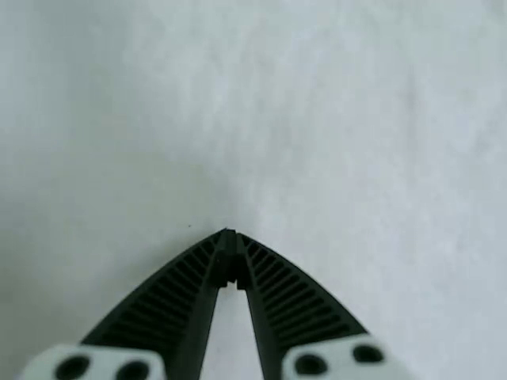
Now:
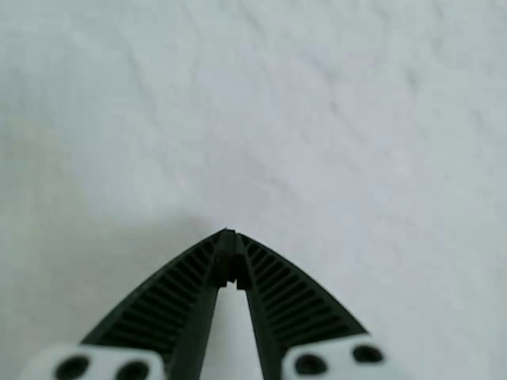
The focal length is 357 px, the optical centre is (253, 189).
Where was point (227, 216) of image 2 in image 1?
[455, 317]
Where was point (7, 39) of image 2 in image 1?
[255, 10]
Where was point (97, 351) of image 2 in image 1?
on the gripper
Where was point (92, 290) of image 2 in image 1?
hidden
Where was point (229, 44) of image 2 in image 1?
out of view
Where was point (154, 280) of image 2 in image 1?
on the gripper
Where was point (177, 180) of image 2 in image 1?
[411, 258]
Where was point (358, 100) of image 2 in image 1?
out of view
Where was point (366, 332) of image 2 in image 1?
on the gripper
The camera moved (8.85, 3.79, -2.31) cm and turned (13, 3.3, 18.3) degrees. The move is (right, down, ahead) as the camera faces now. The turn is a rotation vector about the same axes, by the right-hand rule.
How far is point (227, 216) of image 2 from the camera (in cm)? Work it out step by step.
Match in image 1: (455, 317)
Lens distortion: small
Without the rotation = (455, 317) rotated by (-13, -3.3, -18.3) degrees = (490, 335)
Parallax in x = 490 − 227 = 263 px
Pixels from centre = 490 − 253 = 237 px
Depth = (focal length × move right − pixels from centre × move ahead) / parallax = (357 × 8.85 − 237 × (-2.31)) / 263 = (3159.45 − (-547.47)) / 263 = 3706.92 / 263 = 14.1 cm
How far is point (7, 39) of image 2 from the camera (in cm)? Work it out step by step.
Match in image 1: (255, 10)
Lens distortion: small
Without the rotation = (255, 10) rotated by (-13, -3.3, -18.3) degrees = (195, 111)
Parallax in x = 195 − 7 = 188 px
Pixels from centre = 195 − 253 = -58 px
Depth = (focal length × move right − pixels from centre × move ahead) / parallax = (357 × 8.85 − (-58) × (-2.31)) / 188 = (3159.45 − 133.98) / 188 = 3025.47 / 188 = 16.1 cm
